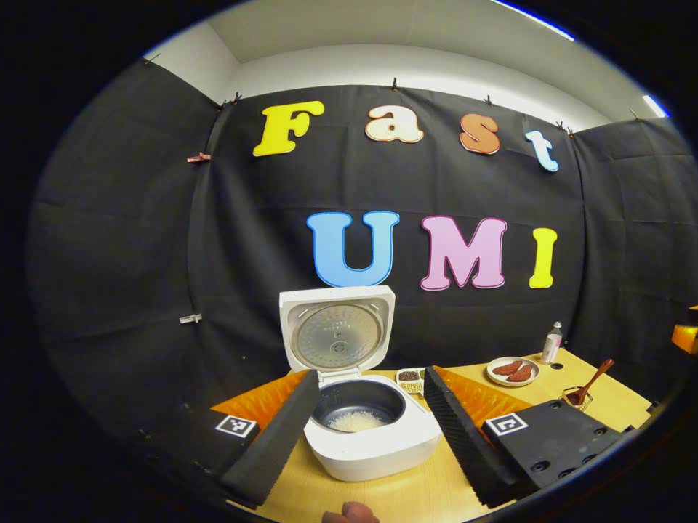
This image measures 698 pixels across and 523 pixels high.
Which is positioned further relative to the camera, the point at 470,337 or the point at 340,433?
the point at 470,337

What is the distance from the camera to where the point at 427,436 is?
0.792ft

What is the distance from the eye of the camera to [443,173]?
76.0cm

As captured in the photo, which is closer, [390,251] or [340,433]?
[340,433]

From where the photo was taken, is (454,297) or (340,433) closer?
(340,433)

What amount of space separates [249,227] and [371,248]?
0.479 meters

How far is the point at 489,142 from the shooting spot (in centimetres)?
72.2

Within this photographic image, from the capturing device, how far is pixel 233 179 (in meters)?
0.820

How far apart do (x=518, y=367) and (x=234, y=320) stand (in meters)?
1.125

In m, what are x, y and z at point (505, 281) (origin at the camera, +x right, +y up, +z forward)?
(0.602, -0.084, 0.747)

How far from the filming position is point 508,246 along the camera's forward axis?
0.742 meters

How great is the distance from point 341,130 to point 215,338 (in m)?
1.094

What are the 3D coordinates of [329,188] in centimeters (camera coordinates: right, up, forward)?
(-7.3, 30.2, 80.8)

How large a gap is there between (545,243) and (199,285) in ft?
4.779

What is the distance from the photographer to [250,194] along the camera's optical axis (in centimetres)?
82.3

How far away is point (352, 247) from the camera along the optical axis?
817 millimetres

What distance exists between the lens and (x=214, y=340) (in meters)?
0.823

